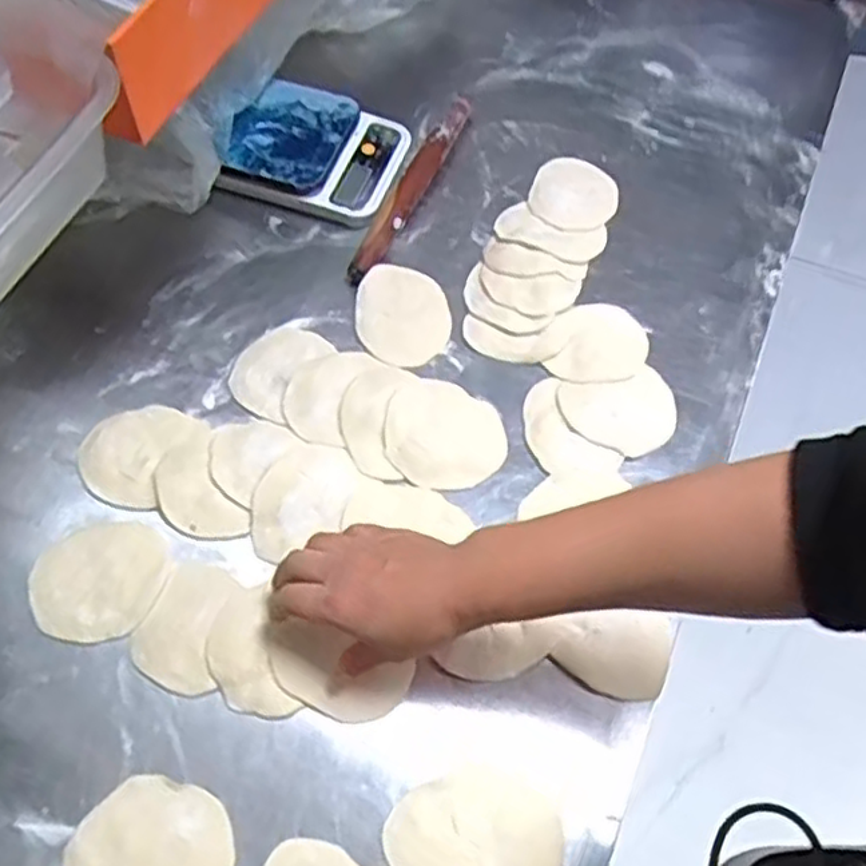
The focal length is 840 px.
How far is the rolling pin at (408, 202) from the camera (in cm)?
82.6
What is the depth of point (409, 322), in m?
0.77
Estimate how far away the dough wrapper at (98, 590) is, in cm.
63.0
